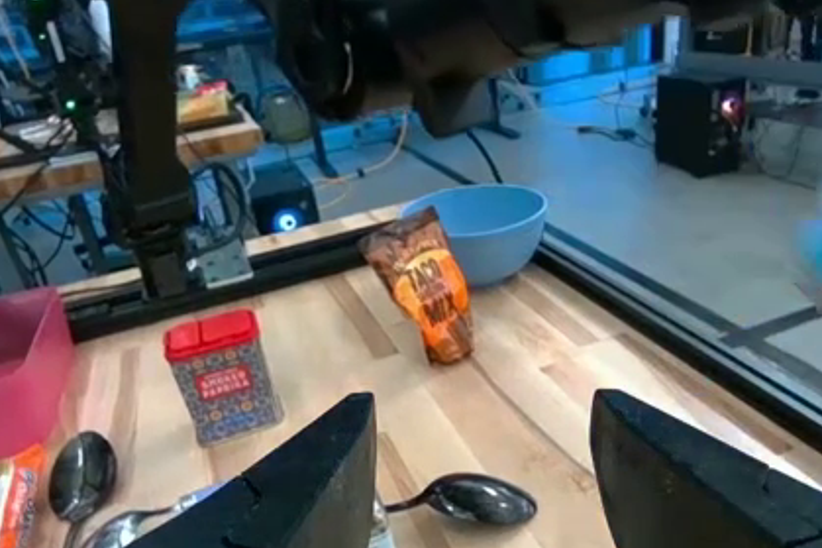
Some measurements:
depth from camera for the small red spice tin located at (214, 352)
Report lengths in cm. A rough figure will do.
Approx. 44 cm.

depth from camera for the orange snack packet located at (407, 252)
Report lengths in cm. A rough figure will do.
Approx. 51 cm.

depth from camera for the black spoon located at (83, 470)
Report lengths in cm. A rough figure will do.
Approx. 43 cm.

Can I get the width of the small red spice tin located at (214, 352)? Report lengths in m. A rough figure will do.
Approx. 0.06 m.

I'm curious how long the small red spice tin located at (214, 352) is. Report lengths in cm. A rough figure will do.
Approx. 9 cm.

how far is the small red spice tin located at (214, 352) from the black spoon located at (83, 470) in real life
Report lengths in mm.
Approx. 115 mm.

